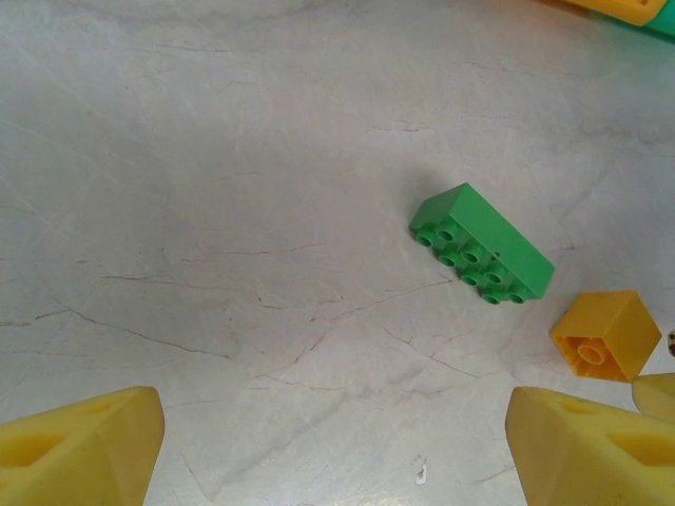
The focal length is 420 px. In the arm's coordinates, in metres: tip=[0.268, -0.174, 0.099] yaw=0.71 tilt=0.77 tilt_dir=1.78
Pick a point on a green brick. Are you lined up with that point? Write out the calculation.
Green brick: at (481, 259)
Where the gripper would land if it went straight down: (247, 379)
Offset right in the picture ≈ 0.100 m
Offset up in the picture ≈ 0.051 m
Picture right, in the arm's axes = (cos(yaw), sin(yaw)) = (cos(0.71), sin(0.71)) = (0.758, 0.652)
Picture up, in the arm's axes = (-sin(yaw), cos(yaw)) = (-0.652, 0.758)
Move = offset right × picture right + offset up × picture up = 0.100 × (0.758, 0.652) + 0.051 × (-0.652, 0.758) = (0.043, 0.104) m
New position = tip + move = (0.268, -0.174) + (0.043, 0.104) = (0.311, -0.070) m
Length of the move = √(0.043² + 0.104²) = 0.113 m
Lined up (within 0.02 m)? 0.113 ≥ 0.02, so no
